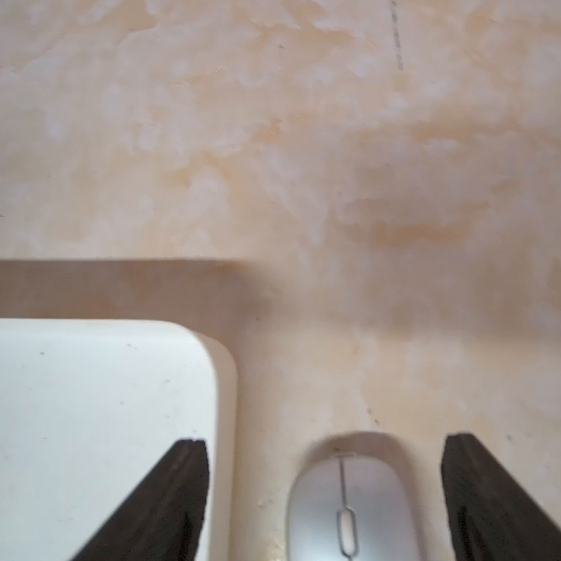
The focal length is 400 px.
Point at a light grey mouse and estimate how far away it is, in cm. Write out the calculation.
Location: (353, 541)
Edge pixels: (287, 528), (414, 528)
Size in the image = 414 - 287 = 127 px
Real size ≈ 5.4 cm
Depth = focal length × real size / size in the image = 400 × 5.4 / 127 = 17.0 cm
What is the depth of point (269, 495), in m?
0.19
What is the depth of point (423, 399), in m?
0.19
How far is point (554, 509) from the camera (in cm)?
17.2
